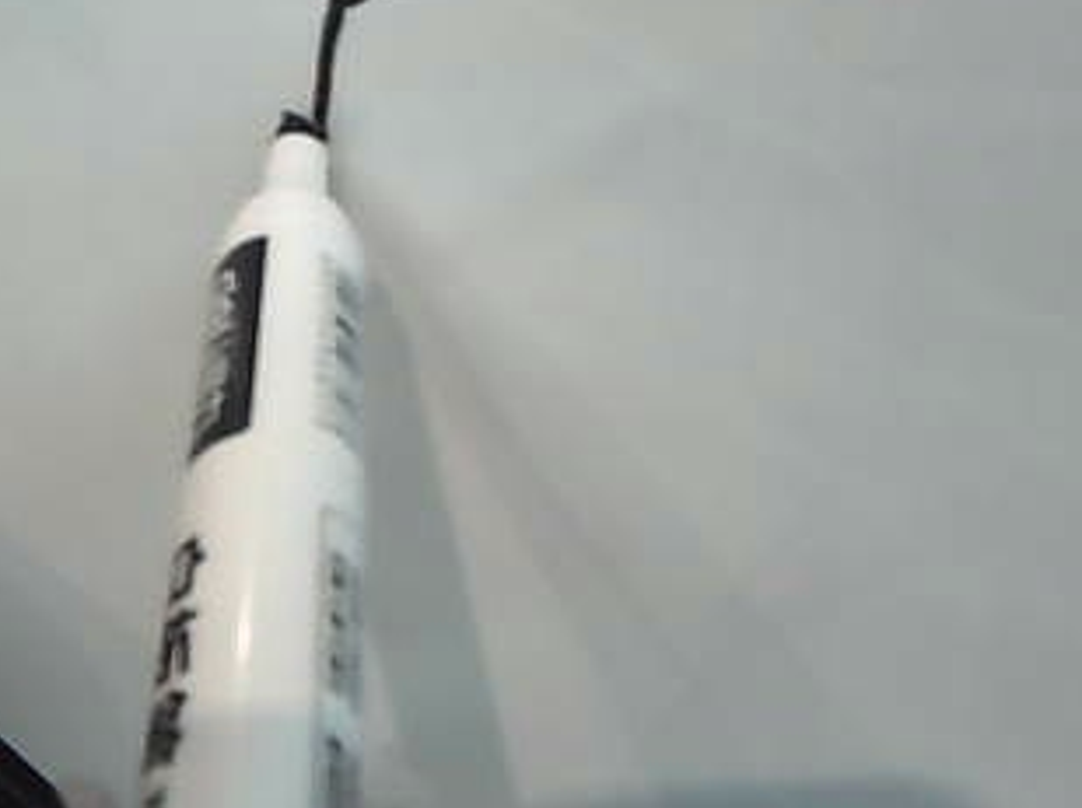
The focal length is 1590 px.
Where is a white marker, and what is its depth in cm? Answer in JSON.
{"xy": [250, 722], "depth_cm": 10.2}
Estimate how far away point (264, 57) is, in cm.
18.5
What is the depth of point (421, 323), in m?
0.18
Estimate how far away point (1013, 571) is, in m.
0.14
